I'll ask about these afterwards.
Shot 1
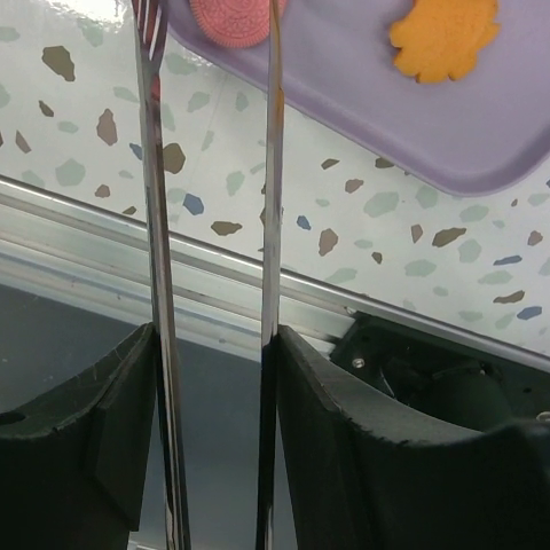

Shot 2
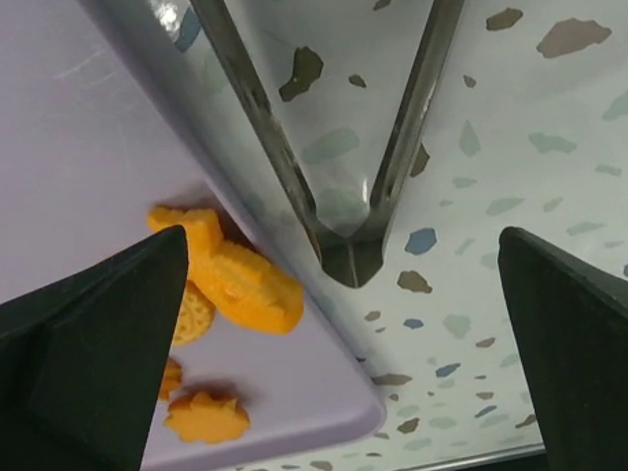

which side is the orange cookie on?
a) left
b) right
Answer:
a
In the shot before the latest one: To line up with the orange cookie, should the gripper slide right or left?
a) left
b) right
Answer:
b
